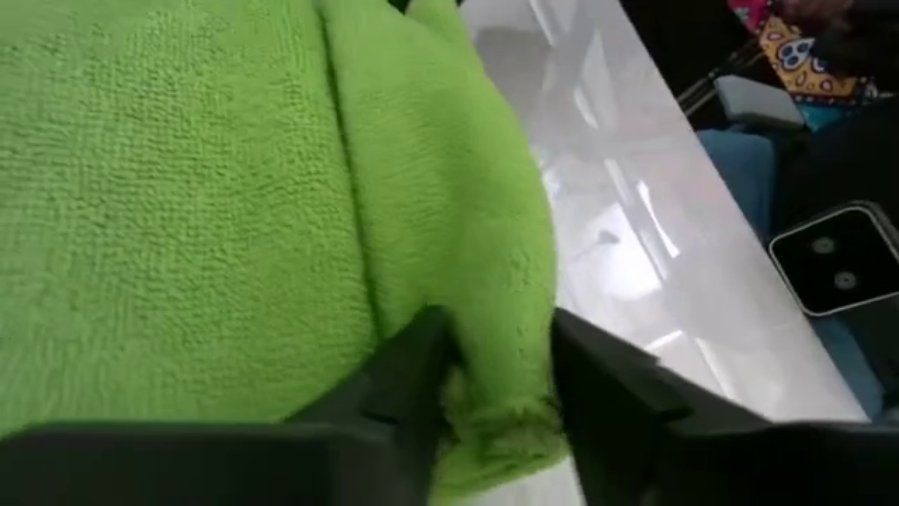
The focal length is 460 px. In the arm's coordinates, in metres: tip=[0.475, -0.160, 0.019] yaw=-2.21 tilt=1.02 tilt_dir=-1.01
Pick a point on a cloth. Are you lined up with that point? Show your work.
Cloth: at (270, 177)
Spot straight below the gripper: (495, 336)
Offset right in the image ~ -0.057 m
Offset up in the image ~ 0.030 m
Image right, in the arm's axes = (cos(yaw), sin(yaw)) = (cos(-2.21), sin(-2.21)) = (-0.597, -0.803)
Image up, in the arm's axes = (-sin(yaw), cos(yaw)) = (0.803, -0.597)
Move = offset right * image right + offset up * image up = -0.057 * (-0.597, -0.803) + 0.030 * (0.803, -0.597) = (0.058, 0.028) m
Target = tip + move = (0.475, -0.160) + (0.058, 0.028) = (0.533, -0.132) m
Distance to move = sqrt(0.058**2 + 0.028**2) = 0.064 m
Lined up (within 0.02 m)? 0.064 >= 0.02, so no
